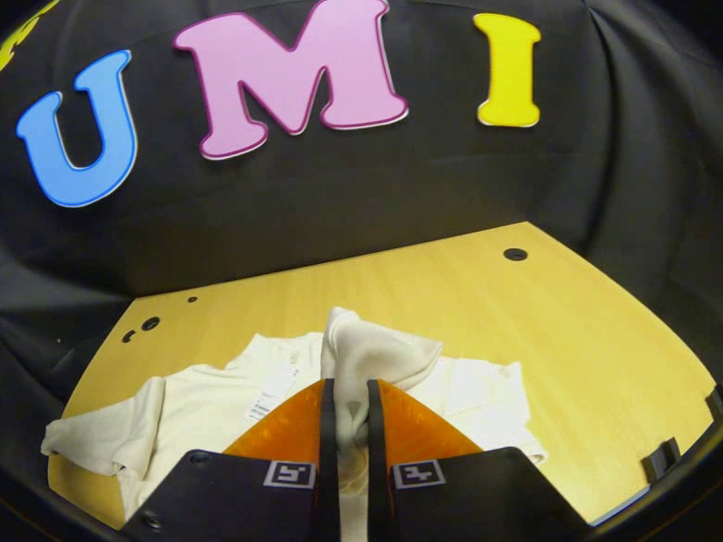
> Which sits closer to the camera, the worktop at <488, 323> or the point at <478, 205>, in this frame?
the worktop at <488, 323>
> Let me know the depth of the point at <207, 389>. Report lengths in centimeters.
approx. 37.6 centimeters
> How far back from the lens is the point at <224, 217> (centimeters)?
approx. 53.1 centimeters
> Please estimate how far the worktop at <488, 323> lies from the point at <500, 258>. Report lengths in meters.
approx. 0.222 meters
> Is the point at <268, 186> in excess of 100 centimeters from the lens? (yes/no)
no
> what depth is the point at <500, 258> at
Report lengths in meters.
approx. 0.592 meters
